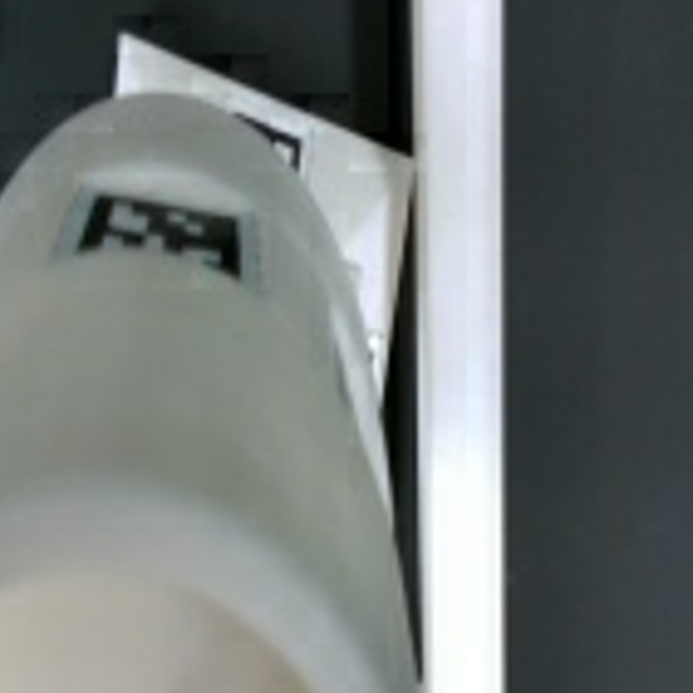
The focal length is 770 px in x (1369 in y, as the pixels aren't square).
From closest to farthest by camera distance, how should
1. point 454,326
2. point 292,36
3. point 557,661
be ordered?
1. point 454,326
2. point 292,36
3. point 557,661

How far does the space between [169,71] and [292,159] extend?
0.126 ft

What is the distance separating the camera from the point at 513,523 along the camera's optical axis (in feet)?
0.820

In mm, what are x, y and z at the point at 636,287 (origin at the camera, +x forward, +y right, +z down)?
(244, 91, -10)

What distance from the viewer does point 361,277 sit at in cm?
22.6

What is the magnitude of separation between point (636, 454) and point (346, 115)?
0.365ft

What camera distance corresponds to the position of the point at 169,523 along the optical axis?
0.252 feet

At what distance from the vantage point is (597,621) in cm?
25.4

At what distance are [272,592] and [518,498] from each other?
0.182 metres

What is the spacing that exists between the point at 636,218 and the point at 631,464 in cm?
4.5

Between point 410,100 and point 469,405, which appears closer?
point 469,405

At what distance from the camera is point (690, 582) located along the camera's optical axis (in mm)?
254

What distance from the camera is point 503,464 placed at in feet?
0.814

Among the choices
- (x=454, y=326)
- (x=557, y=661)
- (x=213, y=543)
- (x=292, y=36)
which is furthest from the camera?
(x=557, y=661)

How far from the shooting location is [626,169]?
0.789ft

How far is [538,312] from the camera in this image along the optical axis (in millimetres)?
244

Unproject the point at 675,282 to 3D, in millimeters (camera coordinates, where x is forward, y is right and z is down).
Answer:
(244, 104, -11)

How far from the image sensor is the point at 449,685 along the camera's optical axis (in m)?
0.223

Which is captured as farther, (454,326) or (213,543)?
(454,326)

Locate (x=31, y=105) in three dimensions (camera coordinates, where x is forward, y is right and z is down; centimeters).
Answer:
(23.3, -9.3, -4.0)

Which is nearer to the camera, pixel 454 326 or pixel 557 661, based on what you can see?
pixel 454 326

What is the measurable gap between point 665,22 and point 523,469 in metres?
0.088

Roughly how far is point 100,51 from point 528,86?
0.419 feet
